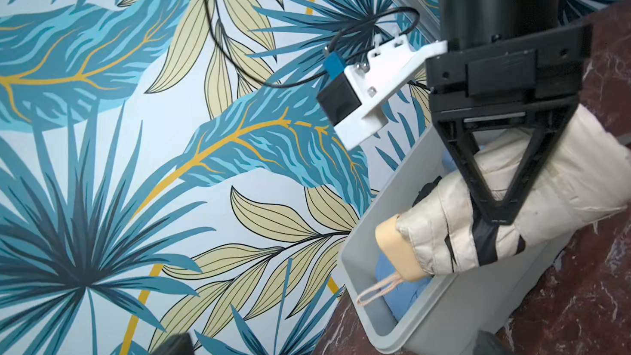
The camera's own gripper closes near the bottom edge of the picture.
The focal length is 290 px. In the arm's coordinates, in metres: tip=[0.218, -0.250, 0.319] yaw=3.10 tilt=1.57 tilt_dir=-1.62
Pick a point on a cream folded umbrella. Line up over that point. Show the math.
Cream folded umbrella: at (578, 183)
Where the gripper would land: below the image
Gap right in the image ≈ 0.104 m
Gap up in the image ≈ 0.081 m
Image right, in the arm's axes = (cos(yaw), sin(yaw)) = (cos(3.10), sin(3.10)) = (-0.999, 0.042)
Image up, in the arm's axes = (-sin(yaw), cos(yaw)) = (-0.042, -0.999)
Move = gap right · image right + gap up · image up = 0.104 · (-0.999, 0.042) + 0.081 · (-0.042, -0.999) = (-0.107, -0.077) m
Goal = tip + move = (0.218, -0.250) + (-0.107, -0.077) = (0.111, -0.327) m
Length of the move = √((-0.107)² + (-0.077)²) = 0.132 m
Already lined up (within 0.02 m)? 0.132 ≥ 0.02, so no
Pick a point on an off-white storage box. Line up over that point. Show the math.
Off-white storage box: at (430, 325)
Where the gripper would land: below the image
Gap right in the image ≈ -0.062 m
Gap up in the image ≈ 0.151 m
Image right, in the arm's axes = (cos(yaw), sin(yaw)) = (cos(3.10), sin(3.10)) = (-0.999, 0.042)
Image up, in the arm's axes = (-sin(yaw), cos(yaw)) = (-0.042, -0.999)
Move = gap right · image right + gap up · image up = -0.062 · (-0.999, 0.042) + 0.151 · (-0.042, -0.999) = (0.056, -0.153) m
Goal = tip + move = (0.218, -0.250) + (0.056, -0.153) = (0.274, -0.403) m
Length of the move = √(0.056² + (-0.153)²) = 0.163 m
Already lined up (within 0.02 m)? 0.163 ≥ 0.02, so no
